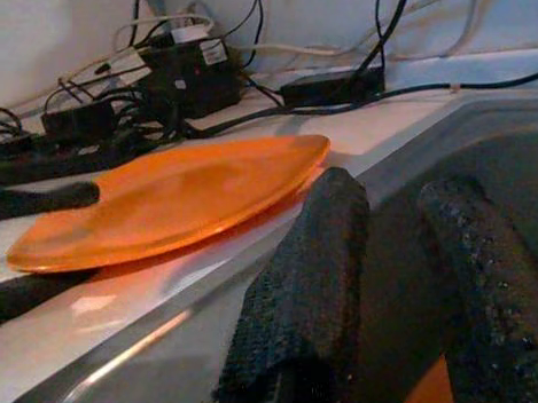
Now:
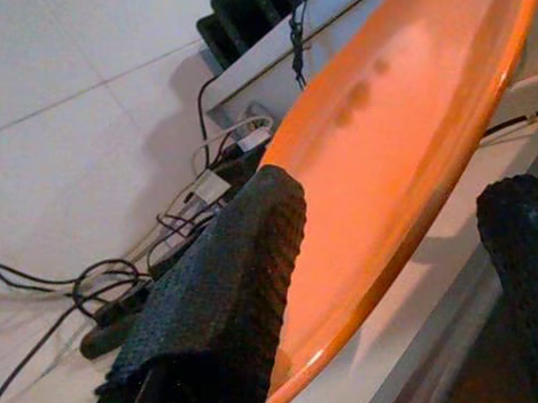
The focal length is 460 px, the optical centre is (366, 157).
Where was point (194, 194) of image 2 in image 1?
[108, 68]
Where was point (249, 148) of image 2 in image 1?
[182, 40]
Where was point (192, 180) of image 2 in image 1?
[109, 53]
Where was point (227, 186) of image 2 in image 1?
[147, 71]
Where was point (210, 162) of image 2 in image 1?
[135, 42]
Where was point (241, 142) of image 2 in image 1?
[174, 31]
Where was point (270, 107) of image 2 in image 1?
[213, 10]
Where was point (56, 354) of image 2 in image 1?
out of view
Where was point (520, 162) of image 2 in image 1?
[433, 117]
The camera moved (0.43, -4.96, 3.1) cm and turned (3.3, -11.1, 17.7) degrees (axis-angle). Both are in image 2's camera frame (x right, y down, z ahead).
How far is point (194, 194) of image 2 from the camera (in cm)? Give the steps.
Match in image 1: (108, 68)
Lens distortion: small
Without the rotation = (108, 68) rotated by (-3.3, 11.1, -17.7) degrees = (205, 163)
Parallax in y = 163 - 194 = -31 px
Pixels from centre = 163 - 157 = 6 px
Depth = (focal length * move down - pixels from centre * move ahead) / parallax = (460 * (-4.96) - 6 * 3.1) / (-31) = (-2281.6 - 18.6) / (-31) = -2300.2 / (-31) = 74.2 cm
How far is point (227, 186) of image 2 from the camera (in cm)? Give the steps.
Match in image 1: (147, 71)
Lens distortion: small
Without the rotation = (147, 71) rotated by (-3.3, 11.1, -17.7) degrees = (238, 155)
Parallax in y = 155 - 186 = -31 px
Pixels from centre = 155 - 157 = -2 px
Depth = (focal length * move down - pixels from centre * move ahead) / parallax = (460 * (-4.96) - (-2) * 3.1) / (-31) = (-2281.6 - (-6.2)) / (-31) = -2275.4 / (-31) = 73.4 cm
